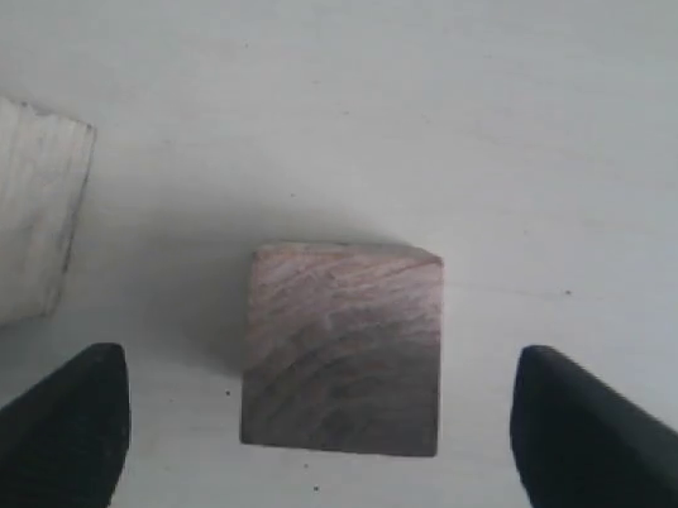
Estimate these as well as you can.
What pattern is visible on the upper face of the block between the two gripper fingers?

The face displays curved bands resembling wood grain.

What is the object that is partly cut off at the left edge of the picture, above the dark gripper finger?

A pale, whitish block

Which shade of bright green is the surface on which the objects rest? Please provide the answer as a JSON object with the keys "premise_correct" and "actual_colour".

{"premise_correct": false, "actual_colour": "light grey"}

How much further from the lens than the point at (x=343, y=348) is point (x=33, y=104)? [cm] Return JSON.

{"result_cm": 4.0}

